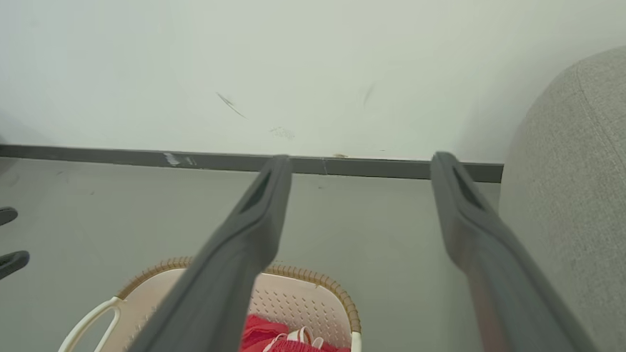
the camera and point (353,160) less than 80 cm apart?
yes
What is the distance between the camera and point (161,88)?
Roughly 64.9 cm from the viewpoint.
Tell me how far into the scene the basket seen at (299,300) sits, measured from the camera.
43.1 cm or so.
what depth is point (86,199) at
The depth is 79.8 cm.
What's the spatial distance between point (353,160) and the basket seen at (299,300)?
It's about 30.0 cm.
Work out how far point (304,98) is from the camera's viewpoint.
57.7 cm.
